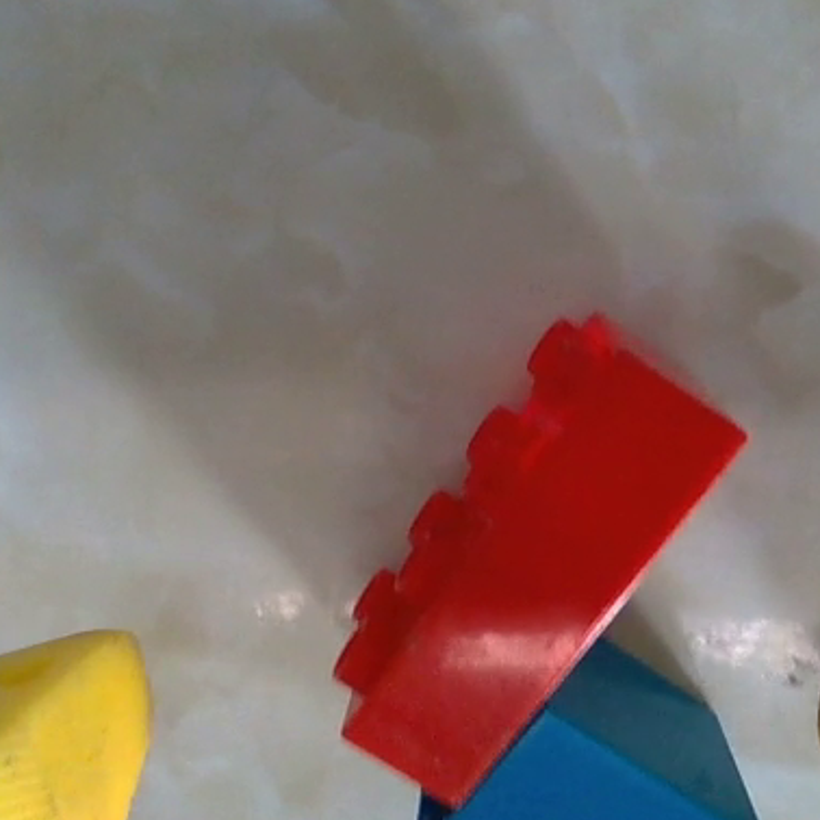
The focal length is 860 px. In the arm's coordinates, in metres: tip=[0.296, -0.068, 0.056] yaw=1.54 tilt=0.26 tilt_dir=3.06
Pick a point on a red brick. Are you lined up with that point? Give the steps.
Red brick: at (547, 560)
Spot straight below the gripper: (483, 619)
Error right in the image: about 0.008 m
Error up in the image: about 0.008 m
Image right, in the arm's axes = (cos(yaw), sin(yaw)) = (cos(1.54), sin(1.54)) = (0.031, 1.000)
Image up, in the arm's axes = (-sin(yaw), cos(yaw)) = (-1.000, 0.031)
Move = error right * image right + error up * image up = 0.008 * (0.031, 1.000) + 0.008 * (-1.000, 0.031) = (-0.008, 0.008) m
Target = tip + move = (0.296, -0.068) + (-0.008, 0.008) = (0.288, -0.060) m
Distance to move = sqrt((-0.008)^2 + 0.008^2) = 0.011 m
Lined up (within 0.02 m)? 0.011 < 0.02, so yes
